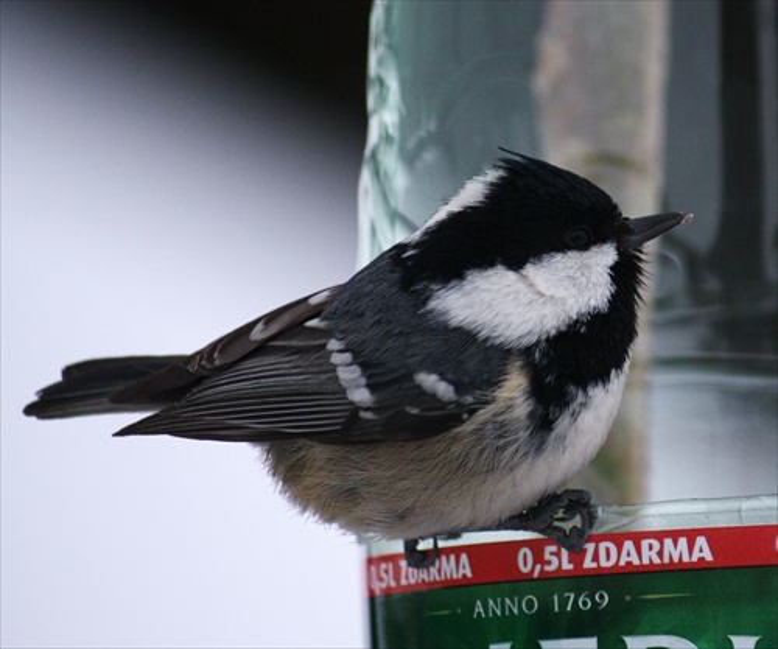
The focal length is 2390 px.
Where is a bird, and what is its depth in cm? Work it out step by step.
Location: (422, 369)
Endpoints: (25, 411), (688, 220)
Size in the image = √((688 − 25)² + (411 − 220)²) = 690 px
Real size ≈ 10.6 cm
Depth = focal length × real size / size in the image = 2390 × 10.6 / 690 = 36.7 cm
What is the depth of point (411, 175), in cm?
44.7
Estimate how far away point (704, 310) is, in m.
0.436
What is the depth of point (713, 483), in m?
0.401
